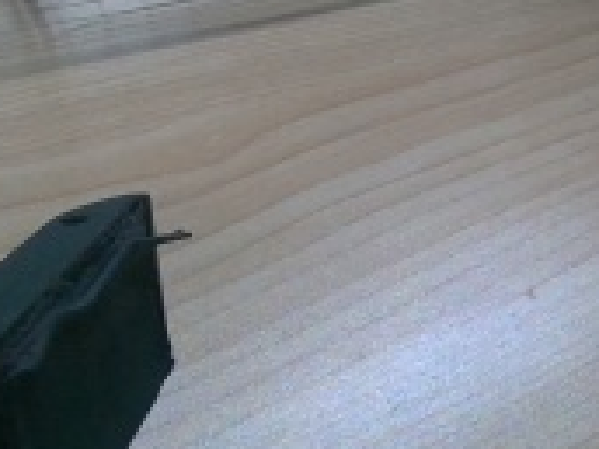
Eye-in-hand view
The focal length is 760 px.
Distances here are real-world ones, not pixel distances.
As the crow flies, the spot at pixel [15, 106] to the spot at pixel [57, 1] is 4.4 centimeters.
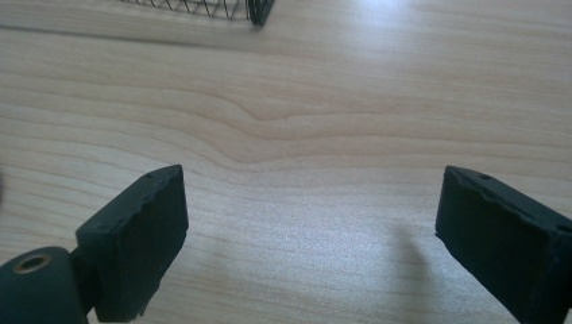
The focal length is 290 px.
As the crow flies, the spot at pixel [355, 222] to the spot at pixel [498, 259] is 5.2 centimeters.
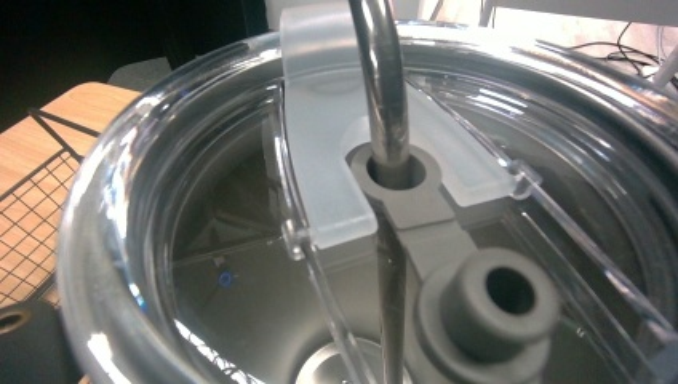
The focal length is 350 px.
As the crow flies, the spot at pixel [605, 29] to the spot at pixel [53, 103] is 235.9 centimeters.
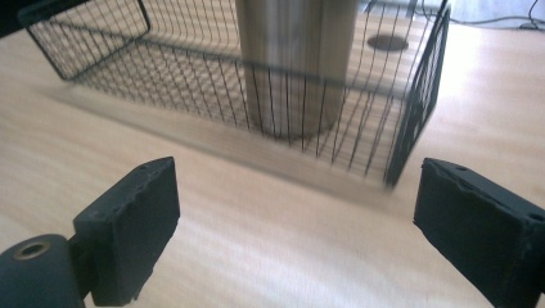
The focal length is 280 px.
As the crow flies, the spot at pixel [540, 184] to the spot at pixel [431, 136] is 7.7 centimeters.
